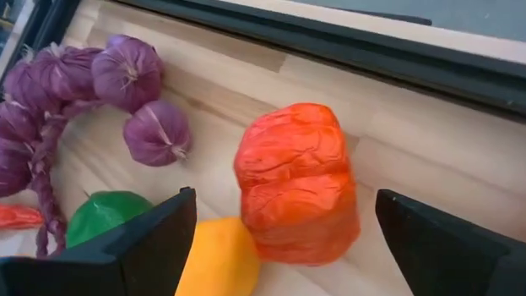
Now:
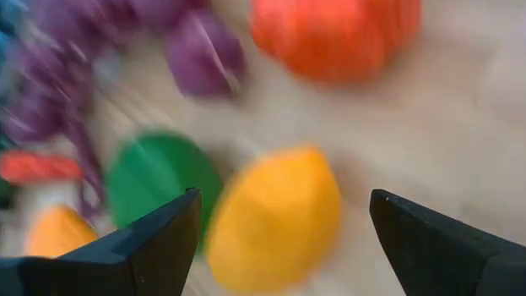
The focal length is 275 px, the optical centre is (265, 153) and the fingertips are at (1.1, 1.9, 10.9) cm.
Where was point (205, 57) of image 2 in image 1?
[154, 133]
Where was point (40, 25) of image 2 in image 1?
[13, 95]
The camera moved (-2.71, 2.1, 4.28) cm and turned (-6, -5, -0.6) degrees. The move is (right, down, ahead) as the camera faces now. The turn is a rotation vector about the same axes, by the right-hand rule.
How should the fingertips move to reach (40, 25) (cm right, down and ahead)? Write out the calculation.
Match in image 1: (13, 95)
Lens distortion: small
Corrected for the turn = (13, 95) rotated by (6, 5, 0.6) degrees = (49, 67)
Disparity in y = 67 − 25 = 42 px
Pixels from centre = 67 − 153 = -86 px
Depth = (focal length × move down − pixels from centre × move ahead) ÷ disparity = (275 × 2.1 − (-86) × 4.28) ÷ 42 = (577.5 − (-368.08)) ÷ 42 = 945.58 ÷ 42 = 22.5 cm
Right of the camera ≈ -18.7 cm
Down from the camera ≈ -10.6 cm
Offset = (right, down, depth) − fingertips = (-18.7, -10.6, 22.5) − (1.1, 1.9, 10.9) = (-19.8, -12.5, 11.6) cm
Would closing now pinch that exact spot? no
